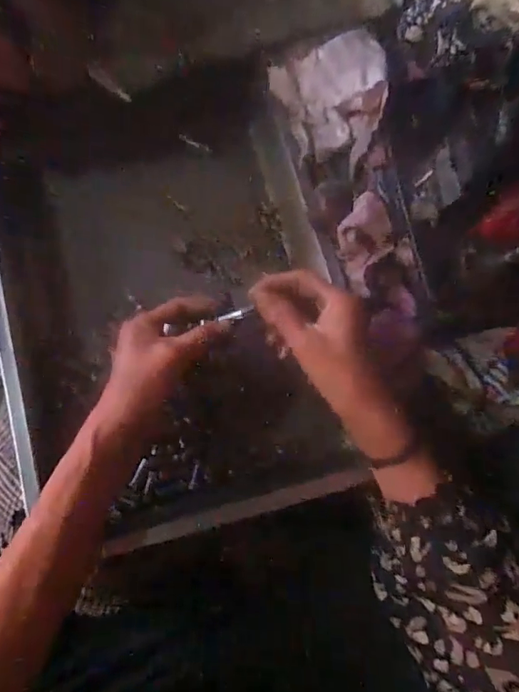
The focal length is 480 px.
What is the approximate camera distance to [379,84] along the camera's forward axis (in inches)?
15.22

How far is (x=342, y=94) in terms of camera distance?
0.402 m

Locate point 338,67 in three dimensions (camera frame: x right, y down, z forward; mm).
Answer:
(65, -228, 406)

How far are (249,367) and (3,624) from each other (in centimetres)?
24.9

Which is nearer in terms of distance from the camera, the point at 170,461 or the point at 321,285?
the point at 321,285

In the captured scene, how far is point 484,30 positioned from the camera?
31.9cm

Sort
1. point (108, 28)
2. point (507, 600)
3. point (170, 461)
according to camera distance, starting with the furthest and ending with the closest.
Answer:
1. point (108, 28)
2. point (170, 461)
3. point (507, 600)

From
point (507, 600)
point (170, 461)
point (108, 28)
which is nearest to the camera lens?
point (507, 600)

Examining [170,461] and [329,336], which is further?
[170,461]

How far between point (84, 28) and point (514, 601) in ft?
1.839

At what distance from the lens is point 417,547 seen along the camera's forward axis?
0.328 m

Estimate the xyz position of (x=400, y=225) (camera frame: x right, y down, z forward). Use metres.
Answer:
(0.115, -0.098, 0.403)

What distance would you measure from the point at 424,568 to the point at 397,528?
1.16 inches

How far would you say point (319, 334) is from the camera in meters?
0.331

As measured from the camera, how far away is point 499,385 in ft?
1.291

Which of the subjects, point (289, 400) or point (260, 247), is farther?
point (260, 247)

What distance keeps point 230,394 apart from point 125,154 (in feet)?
0.827

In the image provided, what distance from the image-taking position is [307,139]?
0.430 m

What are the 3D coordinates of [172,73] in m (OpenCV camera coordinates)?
(-0.082, -0.254, 0.452)

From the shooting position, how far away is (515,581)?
1.012 ft

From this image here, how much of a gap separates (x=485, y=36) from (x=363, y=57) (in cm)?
10.8

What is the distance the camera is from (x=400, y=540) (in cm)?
33.7

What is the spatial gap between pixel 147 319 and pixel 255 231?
166 millimetres
